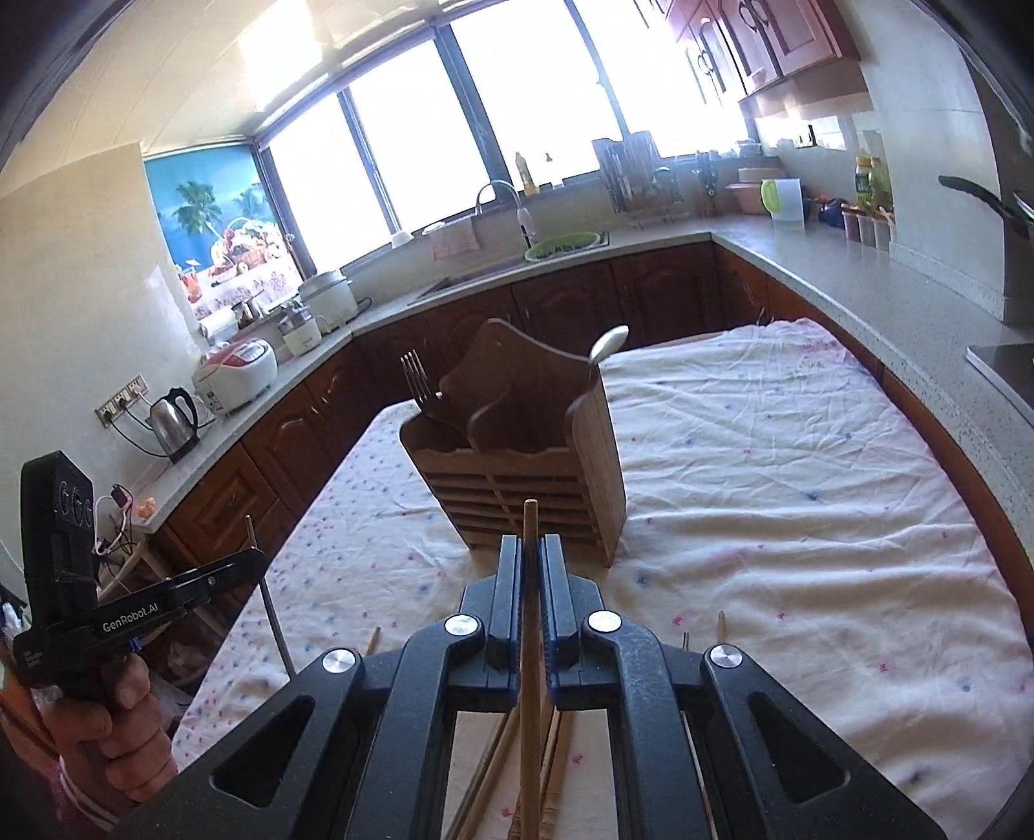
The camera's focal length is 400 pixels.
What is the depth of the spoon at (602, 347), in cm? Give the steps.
Real size ≈ 3.2 cm
Edges: (588, 357), (628, 330)
Size in pixels = √((628 − 588)² + (357 − 330)²) = 48 px
Distance from the camera = focal length × real size / size in pixels = 400 × 3.2 / 48 = 26.7 cm
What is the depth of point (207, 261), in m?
1.368
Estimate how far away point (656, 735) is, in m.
0.045
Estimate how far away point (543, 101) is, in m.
1.398
